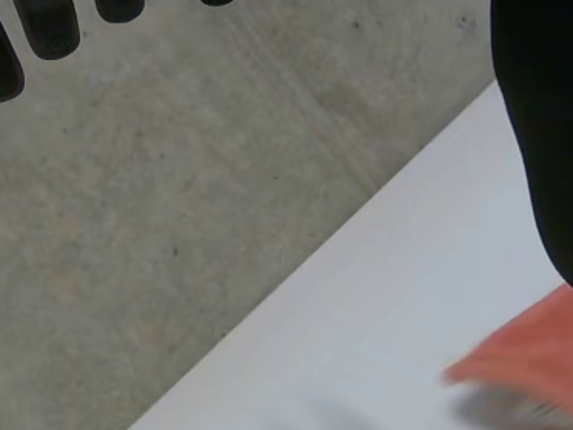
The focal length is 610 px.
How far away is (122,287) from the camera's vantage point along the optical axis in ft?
1.919

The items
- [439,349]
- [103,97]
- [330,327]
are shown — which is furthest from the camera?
[103,97]

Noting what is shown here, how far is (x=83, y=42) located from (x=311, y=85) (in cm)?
23.7

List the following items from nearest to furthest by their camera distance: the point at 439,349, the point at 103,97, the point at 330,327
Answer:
the point at 439,349 → the point at 330,327 → the point at 103,97

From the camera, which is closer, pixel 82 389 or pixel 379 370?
pixel 379 370

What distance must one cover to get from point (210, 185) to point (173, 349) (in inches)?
6.69

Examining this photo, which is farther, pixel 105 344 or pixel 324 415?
pixel 105 344

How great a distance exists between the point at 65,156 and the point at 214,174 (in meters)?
0.148

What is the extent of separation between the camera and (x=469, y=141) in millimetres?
614

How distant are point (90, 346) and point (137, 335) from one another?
4.7 centimetres

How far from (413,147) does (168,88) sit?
279 millimetres

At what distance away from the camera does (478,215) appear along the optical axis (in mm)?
463

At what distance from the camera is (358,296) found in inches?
19.19

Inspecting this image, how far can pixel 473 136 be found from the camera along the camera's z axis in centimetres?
61.6

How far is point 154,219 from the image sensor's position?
1.953 ft

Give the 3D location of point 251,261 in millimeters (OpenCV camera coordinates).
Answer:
(-37, 48, 630)

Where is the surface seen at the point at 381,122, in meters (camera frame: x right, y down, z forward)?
(0.103, -0.101, 0.679)

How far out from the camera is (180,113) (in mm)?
604

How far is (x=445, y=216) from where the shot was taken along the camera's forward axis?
500 mm

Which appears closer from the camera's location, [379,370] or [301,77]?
[379,370]

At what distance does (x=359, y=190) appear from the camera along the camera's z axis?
67.1 centimetres

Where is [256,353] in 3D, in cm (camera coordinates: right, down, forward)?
(-2.7, 12.3, 53.1)

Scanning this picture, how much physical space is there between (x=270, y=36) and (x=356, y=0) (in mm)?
108
